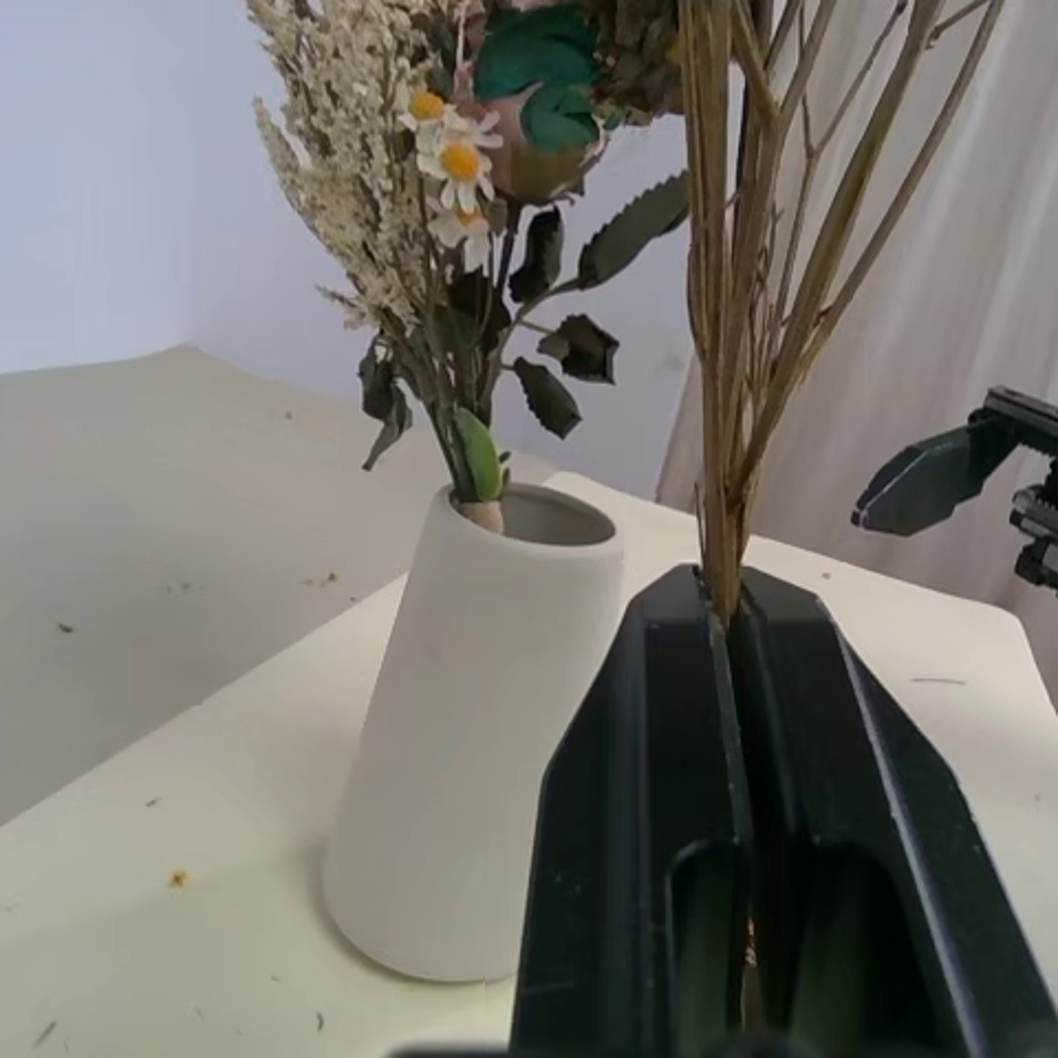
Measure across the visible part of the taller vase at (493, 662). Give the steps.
Actual size ≈ 14.7 cm
Opposite edges: (402, 969), (545, 490)
Apparent size = √((545 − 402)² + (969 − 490)²) = 500 px
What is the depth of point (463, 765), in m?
0.236
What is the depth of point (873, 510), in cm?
24.1
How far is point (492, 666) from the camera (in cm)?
22.9
